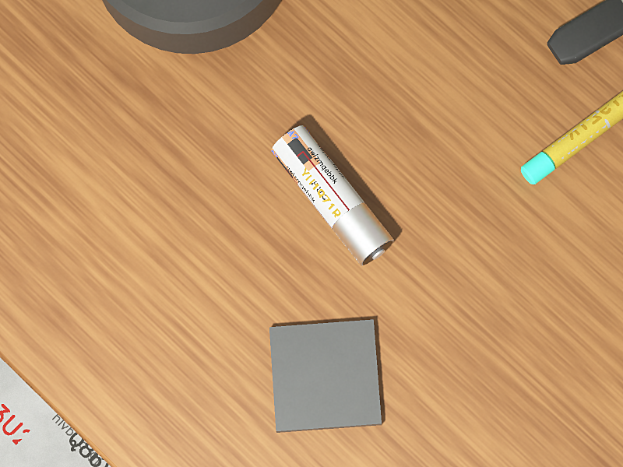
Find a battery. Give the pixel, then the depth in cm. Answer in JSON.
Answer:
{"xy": [332, 195], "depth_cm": 78.1}

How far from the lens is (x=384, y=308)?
0.79 meters

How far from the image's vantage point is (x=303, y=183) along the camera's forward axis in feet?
2.58

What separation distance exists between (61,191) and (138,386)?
9.4 centimetres

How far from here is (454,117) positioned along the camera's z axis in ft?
2.64

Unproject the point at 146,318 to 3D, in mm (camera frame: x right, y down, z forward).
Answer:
(-72, 37, 791)

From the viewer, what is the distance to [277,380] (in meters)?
0.78

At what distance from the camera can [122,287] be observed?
0.79 metres

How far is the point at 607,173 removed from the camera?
798 mm

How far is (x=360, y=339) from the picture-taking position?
780mm

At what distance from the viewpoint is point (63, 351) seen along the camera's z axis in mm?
789

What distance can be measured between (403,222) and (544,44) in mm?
103

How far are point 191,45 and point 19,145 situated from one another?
0.294 ft

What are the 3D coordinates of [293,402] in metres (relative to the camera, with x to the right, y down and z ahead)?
(-0.007, 0.072, 0.775)

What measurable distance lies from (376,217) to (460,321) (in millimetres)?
58
